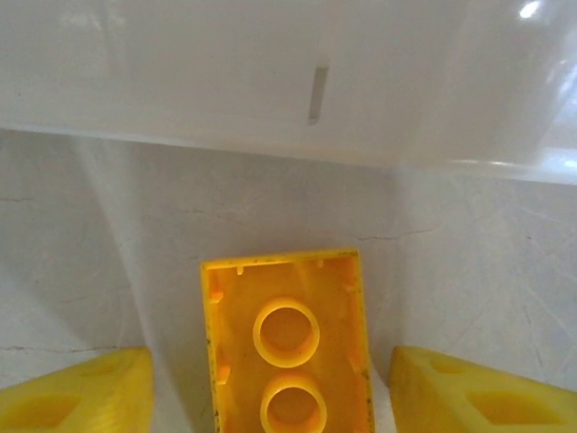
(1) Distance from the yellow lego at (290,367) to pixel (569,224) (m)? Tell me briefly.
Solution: Straight-line distance, pixel (569,224) to the yellow lego at (290,367): 0.072 m.
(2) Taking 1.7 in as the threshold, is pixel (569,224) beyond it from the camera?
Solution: yes
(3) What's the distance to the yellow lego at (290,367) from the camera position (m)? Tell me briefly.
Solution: The camera is separated from the yellow lego at (290,367) by 0.081 m.
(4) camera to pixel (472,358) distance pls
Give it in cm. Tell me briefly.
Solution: In camera coordinates, pixel (472,358) has a depth of 9.6 cm.
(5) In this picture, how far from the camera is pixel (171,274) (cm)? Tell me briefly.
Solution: From where the picture was taken, pixel (171,274) is about 9.4 cm away.
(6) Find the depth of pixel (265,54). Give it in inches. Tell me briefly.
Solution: The distance from the camera to pixel (265,54) is 3.5 in.
